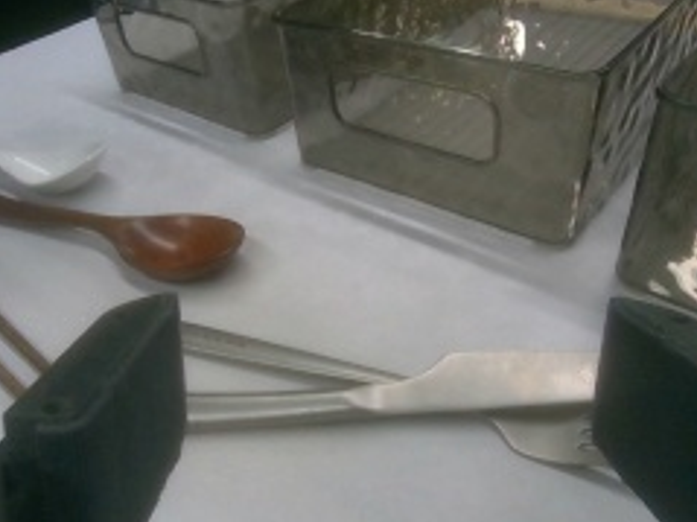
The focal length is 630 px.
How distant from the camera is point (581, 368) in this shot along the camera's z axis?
0.207 m

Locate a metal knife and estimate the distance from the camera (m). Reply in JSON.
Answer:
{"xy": [473, 380], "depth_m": 0.207}

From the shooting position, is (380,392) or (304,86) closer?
(380,392)

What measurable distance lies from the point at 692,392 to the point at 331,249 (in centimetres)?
21.3

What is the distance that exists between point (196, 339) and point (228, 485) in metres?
0.067

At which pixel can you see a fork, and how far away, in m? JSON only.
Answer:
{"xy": [546, 435], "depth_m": 0.196}

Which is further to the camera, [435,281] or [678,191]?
[435,281]

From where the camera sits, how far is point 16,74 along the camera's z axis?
0.480m

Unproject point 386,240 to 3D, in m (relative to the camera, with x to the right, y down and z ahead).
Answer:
(0.017, -0.009, 0.285)

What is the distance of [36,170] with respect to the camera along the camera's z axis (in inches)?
13.42

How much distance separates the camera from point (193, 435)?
21.1 cm

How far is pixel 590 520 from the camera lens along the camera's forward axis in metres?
0.177

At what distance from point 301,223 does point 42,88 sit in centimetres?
27.1

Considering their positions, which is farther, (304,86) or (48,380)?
(304,86)

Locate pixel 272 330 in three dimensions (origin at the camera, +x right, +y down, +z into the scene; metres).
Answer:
(-0.030, 0.028, 0.247)

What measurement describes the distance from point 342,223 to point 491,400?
0.124 m

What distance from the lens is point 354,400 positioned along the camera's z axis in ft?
0.683

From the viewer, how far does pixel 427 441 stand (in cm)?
20.2

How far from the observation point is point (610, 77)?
22.6 centimetres
